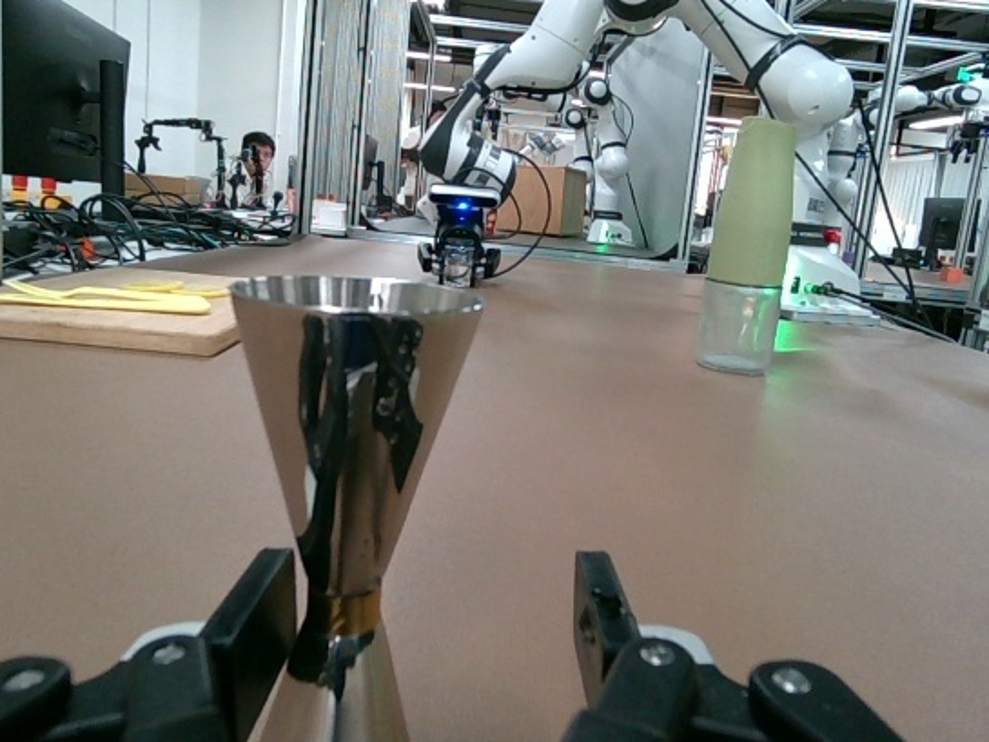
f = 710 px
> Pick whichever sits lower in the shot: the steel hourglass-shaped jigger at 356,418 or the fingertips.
the fingertips
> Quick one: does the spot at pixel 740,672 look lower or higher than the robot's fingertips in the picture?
lower
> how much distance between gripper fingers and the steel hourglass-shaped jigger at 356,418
67 mm
